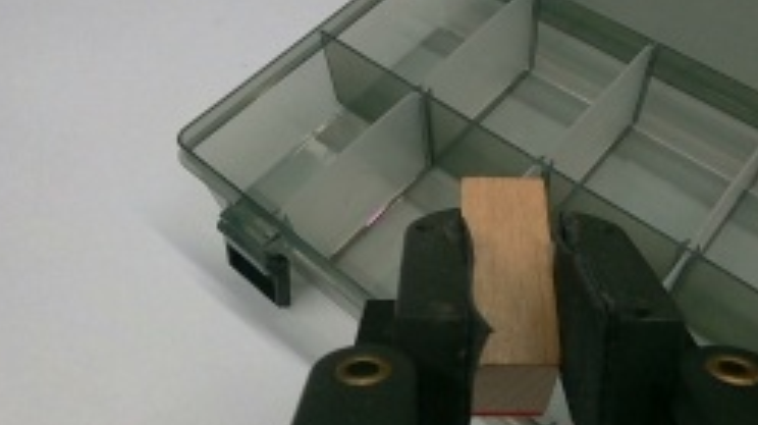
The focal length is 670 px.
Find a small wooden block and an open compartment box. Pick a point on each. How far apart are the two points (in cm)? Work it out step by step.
Small wooden block: pixel (508, 285), depth ≈ 9.0 cm
Open compartment box: pixel (600, 148), depth ≈ 23.9 cm
Difference in the image plane ≈ 5.8 cm
Depth difference = 23.9 − 9.0 = 14.9 cm
Distance = √(difference in the image plane² + depth difference²) = √(5.8² + 14.9²) = 16.0 cm
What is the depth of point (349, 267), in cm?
22.7
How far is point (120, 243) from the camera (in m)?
0.237
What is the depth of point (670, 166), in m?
0.244
